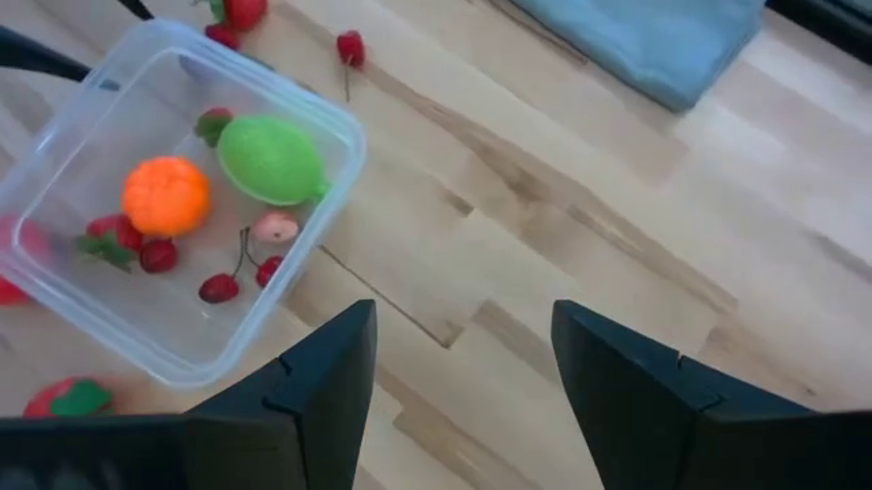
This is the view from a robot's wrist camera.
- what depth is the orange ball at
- ~26.9 centimetres
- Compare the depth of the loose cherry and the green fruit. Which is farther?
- The loose cherry
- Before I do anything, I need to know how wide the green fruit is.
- ~6.5 centimetres
